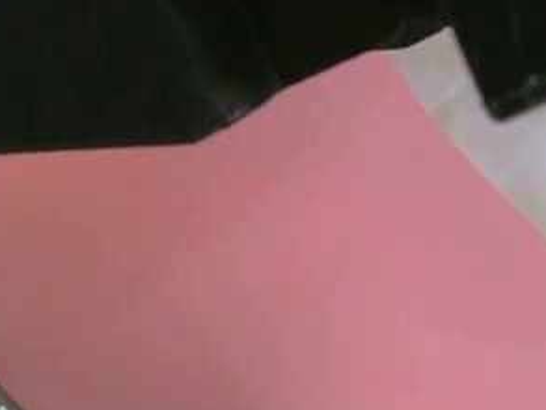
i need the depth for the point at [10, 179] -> Roughly 11 centimetres.
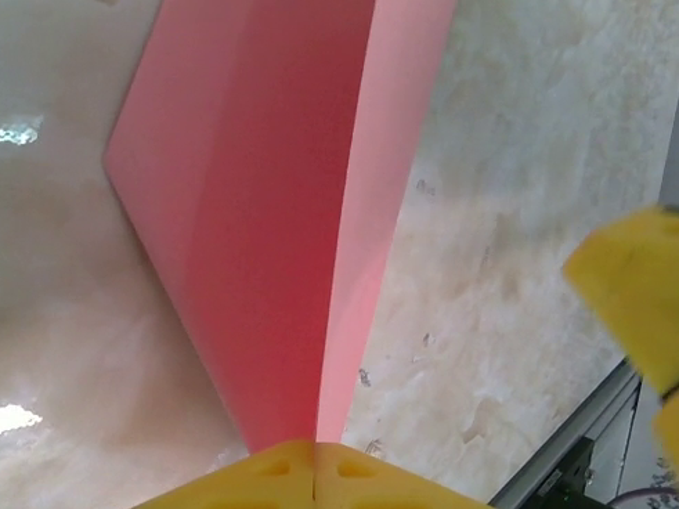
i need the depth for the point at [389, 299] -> Roughly 22 centimetres.
